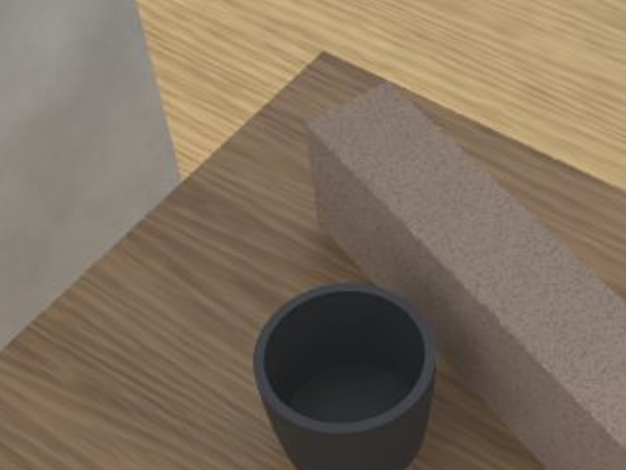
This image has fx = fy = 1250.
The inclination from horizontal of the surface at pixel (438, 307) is 90°.
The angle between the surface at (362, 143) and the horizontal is 0°.
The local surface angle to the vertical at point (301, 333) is 4°.
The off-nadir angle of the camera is 41°.
